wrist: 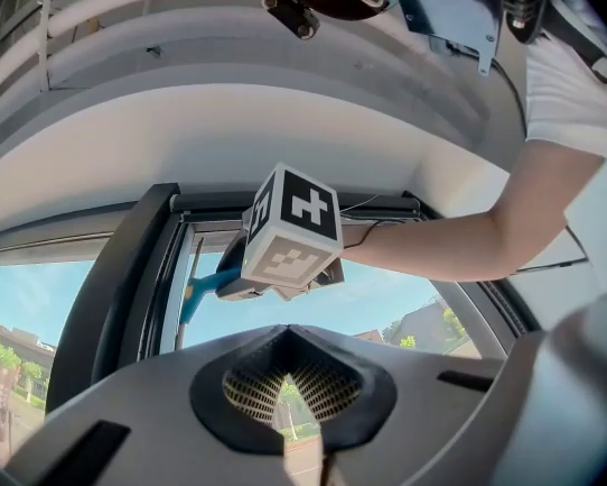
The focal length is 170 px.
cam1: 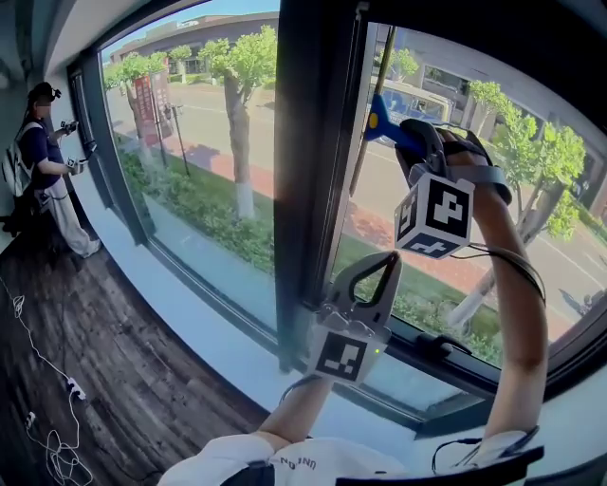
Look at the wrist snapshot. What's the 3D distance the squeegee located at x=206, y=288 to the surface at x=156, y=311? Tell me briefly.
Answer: About 77 millimeters, straight-line.
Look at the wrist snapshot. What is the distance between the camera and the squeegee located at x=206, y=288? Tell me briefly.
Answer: Roughly 209 millimeters.
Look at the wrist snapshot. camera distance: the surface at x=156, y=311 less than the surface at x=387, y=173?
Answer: yes
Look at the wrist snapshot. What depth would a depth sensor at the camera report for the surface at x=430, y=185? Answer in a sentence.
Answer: It's about 558 millimeters away.
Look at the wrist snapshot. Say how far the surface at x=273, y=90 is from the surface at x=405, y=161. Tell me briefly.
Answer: Best guess: 516 millimeters.
